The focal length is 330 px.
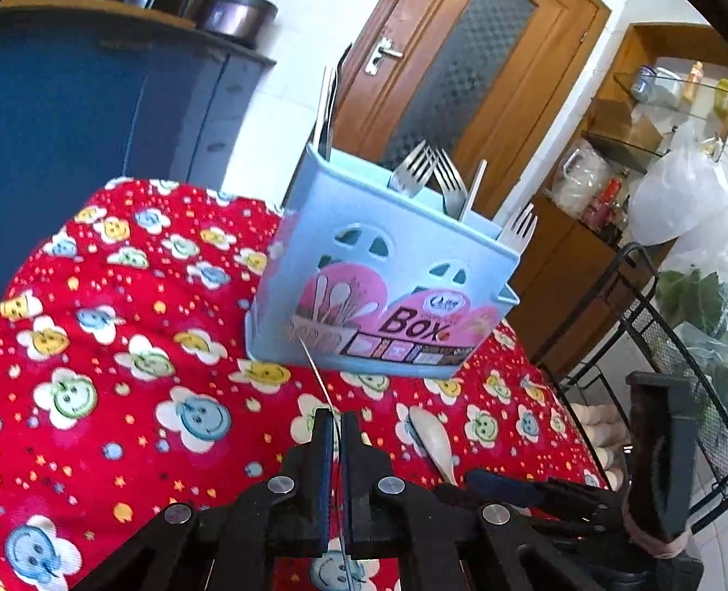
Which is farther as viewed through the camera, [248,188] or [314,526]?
[248,188]

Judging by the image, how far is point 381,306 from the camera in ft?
0.67

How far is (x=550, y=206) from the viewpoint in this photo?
1116 mm

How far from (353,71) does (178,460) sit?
1.38m

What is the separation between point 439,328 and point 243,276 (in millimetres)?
174

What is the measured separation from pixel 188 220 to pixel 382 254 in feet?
0.79

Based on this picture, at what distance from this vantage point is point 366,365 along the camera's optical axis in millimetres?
237

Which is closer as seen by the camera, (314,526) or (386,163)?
(314,526)

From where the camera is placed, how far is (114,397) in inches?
5.14

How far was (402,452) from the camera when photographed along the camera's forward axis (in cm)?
20.1

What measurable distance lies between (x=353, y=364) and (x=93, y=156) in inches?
24.33

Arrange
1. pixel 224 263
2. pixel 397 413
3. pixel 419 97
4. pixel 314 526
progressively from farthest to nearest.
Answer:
1. pixel 419 97
2. pixel 224 263
3. pixel 397 413
4. pixel 314 526

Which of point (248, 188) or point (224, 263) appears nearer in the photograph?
point (224, 263)

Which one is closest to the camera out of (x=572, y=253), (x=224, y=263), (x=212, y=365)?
(x=212, y=365)

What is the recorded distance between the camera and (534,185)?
127.4 centimetres

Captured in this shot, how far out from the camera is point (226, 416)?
0.511ft

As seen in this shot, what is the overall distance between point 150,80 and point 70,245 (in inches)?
20.40

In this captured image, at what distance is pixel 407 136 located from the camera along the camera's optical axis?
49.95 inches

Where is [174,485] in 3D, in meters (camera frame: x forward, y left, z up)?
(0.120, 0.090, -0.089)

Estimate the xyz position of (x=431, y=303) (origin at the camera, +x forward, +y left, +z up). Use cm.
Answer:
(21.0, -4.3, -0.5)

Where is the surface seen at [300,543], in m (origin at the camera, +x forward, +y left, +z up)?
(0.058, 0.013, -0.055)

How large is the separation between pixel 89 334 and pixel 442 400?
0.26 m

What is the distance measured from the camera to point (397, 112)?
1211 mm
